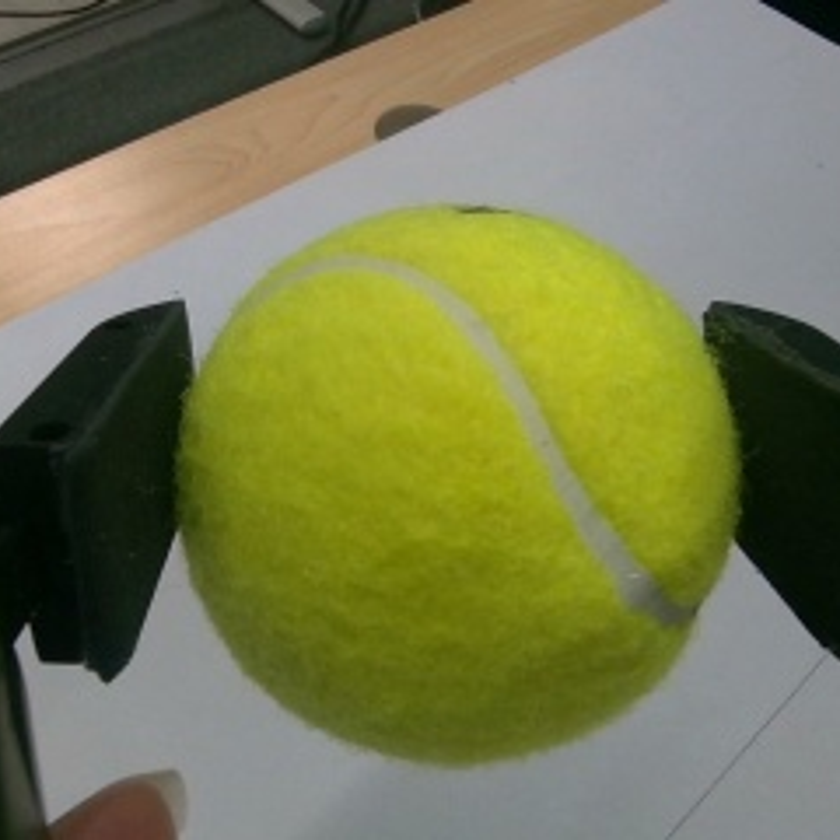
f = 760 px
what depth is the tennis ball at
77mm
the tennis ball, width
65mm
